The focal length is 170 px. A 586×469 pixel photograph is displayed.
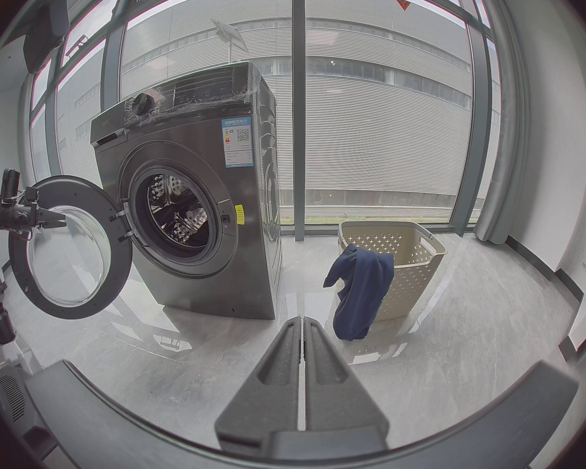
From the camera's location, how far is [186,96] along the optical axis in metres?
0.291

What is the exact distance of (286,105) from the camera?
894 mm

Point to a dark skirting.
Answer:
(542, 265)

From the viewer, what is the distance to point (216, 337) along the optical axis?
24.39 inches

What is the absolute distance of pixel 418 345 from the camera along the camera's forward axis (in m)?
0.525

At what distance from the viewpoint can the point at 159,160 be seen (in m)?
0.381

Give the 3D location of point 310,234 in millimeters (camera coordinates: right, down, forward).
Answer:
(132, 3, 1295)

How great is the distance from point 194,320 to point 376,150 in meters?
1.460

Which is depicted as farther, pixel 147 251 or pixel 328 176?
pixel 328 176

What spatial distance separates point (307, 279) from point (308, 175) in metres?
0.690

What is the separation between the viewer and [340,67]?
2.576 feet

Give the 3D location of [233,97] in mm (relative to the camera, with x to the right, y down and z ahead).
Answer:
(-128, -288, 295)

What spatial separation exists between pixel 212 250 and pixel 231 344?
1.276 ft

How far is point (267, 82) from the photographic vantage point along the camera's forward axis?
824 millimetres

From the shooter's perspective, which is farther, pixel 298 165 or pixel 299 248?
pixel 299 248

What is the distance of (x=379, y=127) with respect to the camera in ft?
3.193

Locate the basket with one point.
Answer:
[404, 264]

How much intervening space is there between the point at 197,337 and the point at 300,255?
717 millimetres

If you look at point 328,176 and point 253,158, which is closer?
point 253,158

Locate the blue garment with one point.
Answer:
(360, 291)
